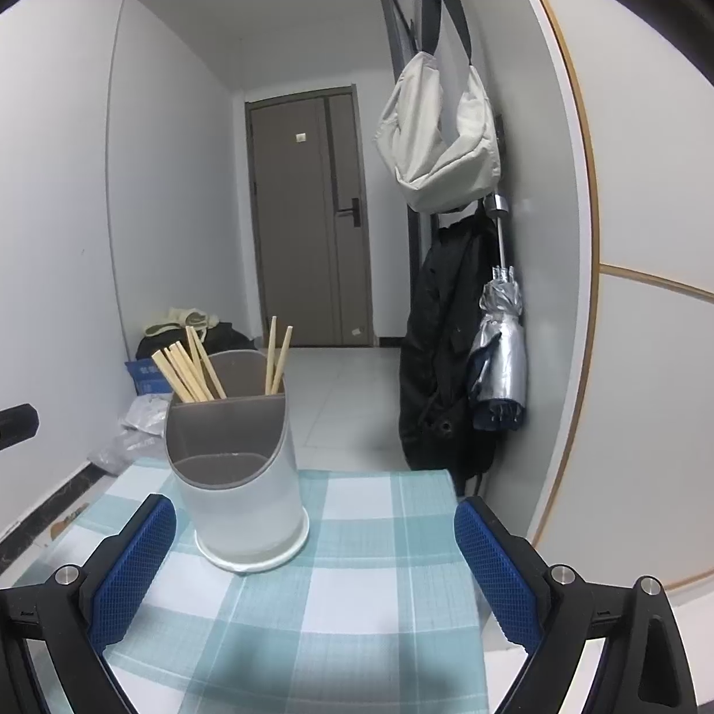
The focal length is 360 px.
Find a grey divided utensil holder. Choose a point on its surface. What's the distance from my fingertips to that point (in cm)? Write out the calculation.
Where the fingertips would meet: at (320, 495), depth ≈ 12.9 cm
Grey divided utensil holder: at (236, 436), depth ≈ 30.7 cm
Forward = object depth − fingertip depth = 30.7 − 12.9 = 17.8 cm
Right of the fingertips ≈ -7.3 cm
Down from the fingertips ≈ -0.2 cm
Straight-line distance = √(forward² + right² + down²) = √(17.8² + (-7.3)² + (-0.2)²) = 19.2 cm
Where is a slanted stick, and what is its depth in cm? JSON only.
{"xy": [158, 358], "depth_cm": 29.6}
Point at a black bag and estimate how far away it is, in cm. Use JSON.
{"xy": [438, 433], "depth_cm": 50.5}
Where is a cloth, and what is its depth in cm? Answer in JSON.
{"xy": [357, 642], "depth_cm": 21.9}
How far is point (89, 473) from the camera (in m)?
1.107
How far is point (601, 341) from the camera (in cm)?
27.6
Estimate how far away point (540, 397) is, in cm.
38.2
